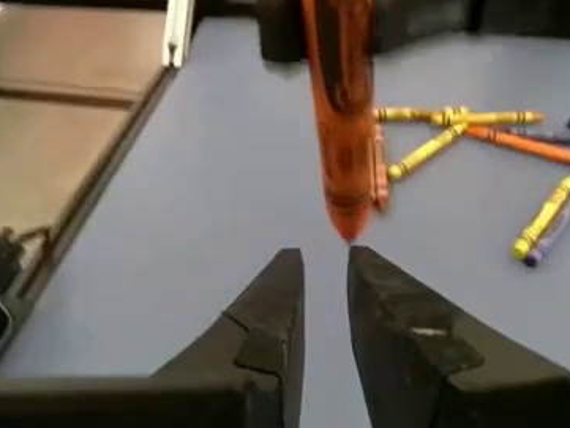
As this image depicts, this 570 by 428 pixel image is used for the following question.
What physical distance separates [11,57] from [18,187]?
2.900 ft

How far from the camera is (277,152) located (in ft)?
1.33

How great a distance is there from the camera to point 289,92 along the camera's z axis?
463mm

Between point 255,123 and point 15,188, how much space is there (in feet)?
4.46

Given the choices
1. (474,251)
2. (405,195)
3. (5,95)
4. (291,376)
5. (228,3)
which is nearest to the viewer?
(291,376)

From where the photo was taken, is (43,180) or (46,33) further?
(46,33)

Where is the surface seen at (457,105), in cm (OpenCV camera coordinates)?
(14.7, -9.3, 43.8)

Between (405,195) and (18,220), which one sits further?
(18,220)

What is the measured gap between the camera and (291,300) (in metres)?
0.08

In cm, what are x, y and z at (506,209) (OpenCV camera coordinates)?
(15.2, -0.4, 35.6)

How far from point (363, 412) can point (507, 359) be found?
21.5cm

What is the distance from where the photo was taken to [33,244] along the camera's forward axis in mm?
324

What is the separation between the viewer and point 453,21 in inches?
3.04

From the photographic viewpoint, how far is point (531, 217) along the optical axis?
1.143ft

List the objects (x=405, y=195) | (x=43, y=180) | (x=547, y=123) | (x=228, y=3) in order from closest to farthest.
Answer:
(x=405, y=195)
(x=547, y=123)
(x=228, y=3)
(x=43, y=180)

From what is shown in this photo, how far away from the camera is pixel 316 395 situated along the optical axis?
0.877ft

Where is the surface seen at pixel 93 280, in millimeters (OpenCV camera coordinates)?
(-120, 41, 320)

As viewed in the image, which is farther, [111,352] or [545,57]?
[545,57]

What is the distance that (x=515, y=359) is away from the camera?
0.208 feet

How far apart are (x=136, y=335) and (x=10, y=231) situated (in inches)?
3.72

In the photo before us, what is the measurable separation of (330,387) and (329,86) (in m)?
0.23

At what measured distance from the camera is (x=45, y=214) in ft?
4.75

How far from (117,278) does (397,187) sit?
203 mm
